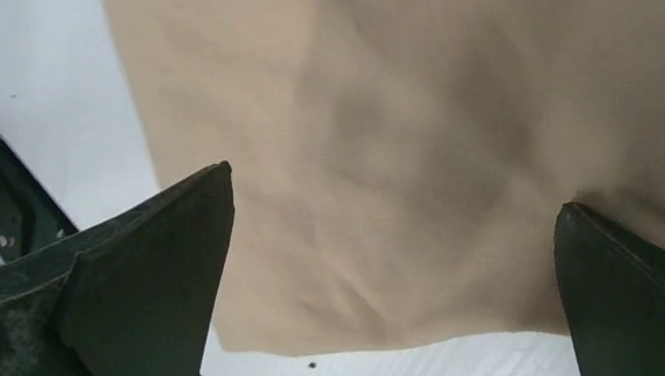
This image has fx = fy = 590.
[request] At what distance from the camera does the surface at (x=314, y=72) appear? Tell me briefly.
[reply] Along the camera's viewing axis, the surface at (x=314, y=72) is 7.6 inches out.
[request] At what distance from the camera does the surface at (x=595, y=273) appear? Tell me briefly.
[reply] Along the camera's viewing axis, the surface at (x=595, y=273) is 4.5 inches out.
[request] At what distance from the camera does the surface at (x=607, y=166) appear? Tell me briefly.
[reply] Along the camera's viewing axis, the surface at (x=607, y=166) is 5.4 inches out.
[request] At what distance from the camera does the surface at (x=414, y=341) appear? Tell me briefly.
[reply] Along the camera's viewing axis, the surface at (x=414, y=341) is 8.0 inches out.
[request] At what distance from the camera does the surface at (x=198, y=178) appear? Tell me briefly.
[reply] Along the camera's viewing axis, the surface at (x=198, y=178) is 5.6 inches out.
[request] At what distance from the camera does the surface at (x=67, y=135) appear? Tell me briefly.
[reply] Along the camera's viewing axis, the surface at (x=67, y=135) is 14.4 inches out.
